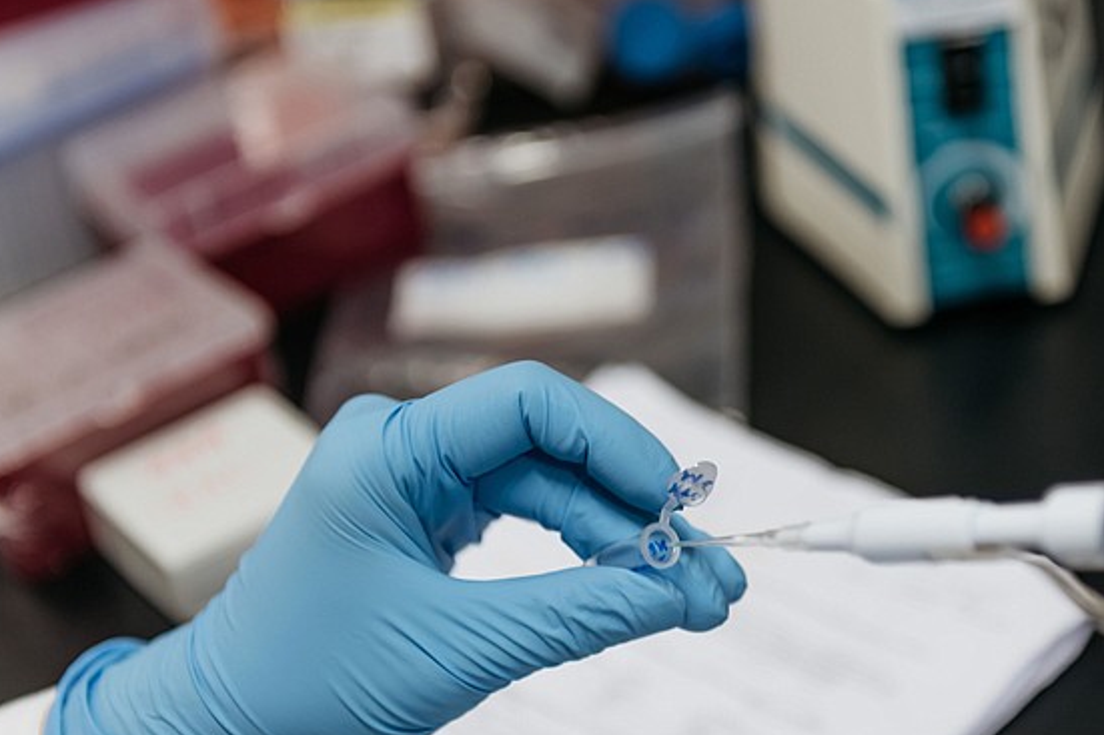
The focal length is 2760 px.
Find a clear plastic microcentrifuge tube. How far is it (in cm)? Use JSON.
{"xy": [662, 529], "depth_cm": 62.8}
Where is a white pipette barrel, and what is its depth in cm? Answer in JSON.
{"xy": [966, 529], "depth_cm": 60.3}
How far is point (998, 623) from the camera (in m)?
0.729
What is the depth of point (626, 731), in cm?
71.3
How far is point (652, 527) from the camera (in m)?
0.630
